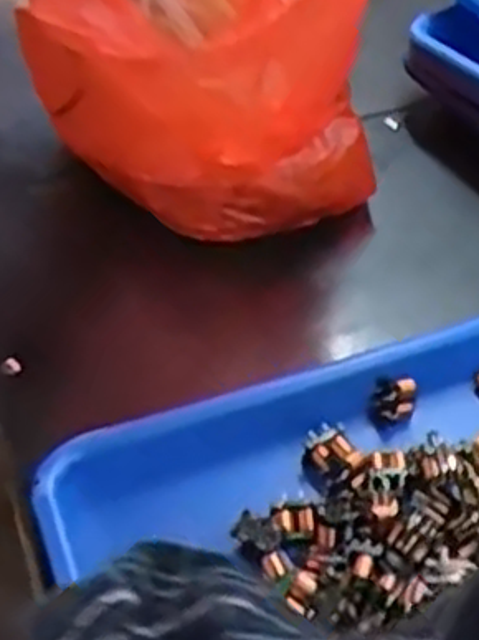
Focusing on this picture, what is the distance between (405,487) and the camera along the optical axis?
1.578ft

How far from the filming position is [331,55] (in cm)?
52.9

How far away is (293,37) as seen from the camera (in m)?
0.490

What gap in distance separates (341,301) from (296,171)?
0.394 feet

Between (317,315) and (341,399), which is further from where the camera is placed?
(317,315)

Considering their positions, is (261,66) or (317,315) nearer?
(261,66)

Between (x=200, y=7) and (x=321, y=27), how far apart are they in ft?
0.238

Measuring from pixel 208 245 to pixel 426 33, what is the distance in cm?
21.3

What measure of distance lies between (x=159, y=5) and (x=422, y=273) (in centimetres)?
25.9

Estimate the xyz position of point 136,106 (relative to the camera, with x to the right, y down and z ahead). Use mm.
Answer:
(-55, -115, 564)

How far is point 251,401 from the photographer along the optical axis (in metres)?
0.504

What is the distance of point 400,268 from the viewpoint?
675mm

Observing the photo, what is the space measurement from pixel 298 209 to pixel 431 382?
14.7 centimetres

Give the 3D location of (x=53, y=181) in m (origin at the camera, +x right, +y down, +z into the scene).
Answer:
(-0.121, -0.091, 0.691)

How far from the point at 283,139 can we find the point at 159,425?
175 millimetres

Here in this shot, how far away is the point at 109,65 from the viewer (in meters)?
0.547

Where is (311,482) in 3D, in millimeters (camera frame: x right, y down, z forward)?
(34, 76, 491)

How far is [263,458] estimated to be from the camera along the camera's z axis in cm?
51.1

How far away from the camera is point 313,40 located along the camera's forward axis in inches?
19.90

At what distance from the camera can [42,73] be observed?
617mm

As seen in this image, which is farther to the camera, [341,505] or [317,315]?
[317,315]
